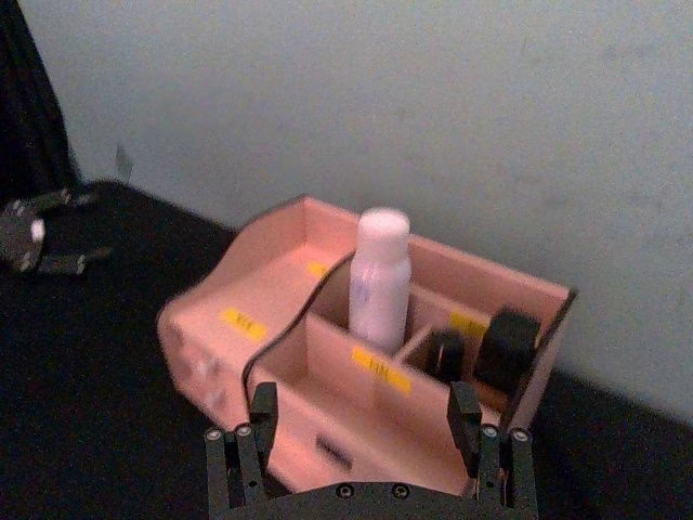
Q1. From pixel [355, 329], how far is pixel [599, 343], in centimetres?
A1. 25.4 cm

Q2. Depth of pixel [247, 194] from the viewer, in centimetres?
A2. 63.6 cm

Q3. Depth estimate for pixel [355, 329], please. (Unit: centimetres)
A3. 32.5 cm

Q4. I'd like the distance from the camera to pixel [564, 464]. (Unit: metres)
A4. 0.335 m

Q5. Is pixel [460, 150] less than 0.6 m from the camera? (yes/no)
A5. Yes

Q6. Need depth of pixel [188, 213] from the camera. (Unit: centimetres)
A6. 73.2 cm

